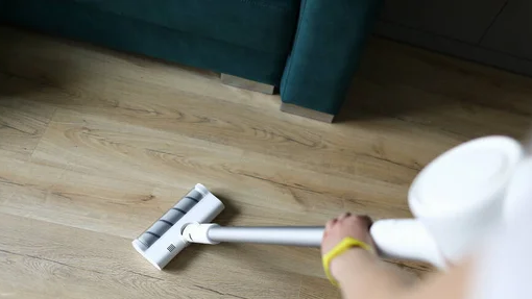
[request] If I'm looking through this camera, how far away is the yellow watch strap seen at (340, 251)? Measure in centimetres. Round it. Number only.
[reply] 133
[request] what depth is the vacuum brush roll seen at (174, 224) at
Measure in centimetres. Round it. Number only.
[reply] 207
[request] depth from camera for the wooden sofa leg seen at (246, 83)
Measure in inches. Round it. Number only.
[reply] 94
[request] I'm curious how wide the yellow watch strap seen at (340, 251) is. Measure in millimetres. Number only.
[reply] 16
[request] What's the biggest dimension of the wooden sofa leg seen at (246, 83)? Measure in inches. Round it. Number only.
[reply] 6
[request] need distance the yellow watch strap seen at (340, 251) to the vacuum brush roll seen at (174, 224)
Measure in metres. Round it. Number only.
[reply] 0.84
